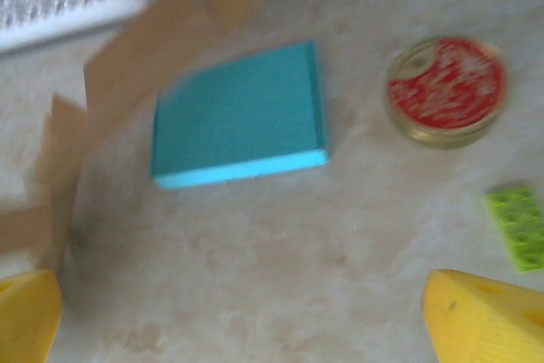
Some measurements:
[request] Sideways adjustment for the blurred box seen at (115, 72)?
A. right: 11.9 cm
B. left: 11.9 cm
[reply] B
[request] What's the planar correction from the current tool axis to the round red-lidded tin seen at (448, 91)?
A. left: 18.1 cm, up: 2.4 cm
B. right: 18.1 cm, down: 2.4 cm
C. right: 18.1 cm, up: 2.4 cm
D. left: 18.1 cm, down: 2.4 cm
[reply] B
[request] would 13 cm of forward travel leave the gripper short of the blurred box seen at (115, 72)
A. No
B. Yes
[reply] B
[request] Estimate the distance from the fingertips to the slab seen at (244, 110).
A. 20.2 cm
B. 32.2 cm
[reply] B
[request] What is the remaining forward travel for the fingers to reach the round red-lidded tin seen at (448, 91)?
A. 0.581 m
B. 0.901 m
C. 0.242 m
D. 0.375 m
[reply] C
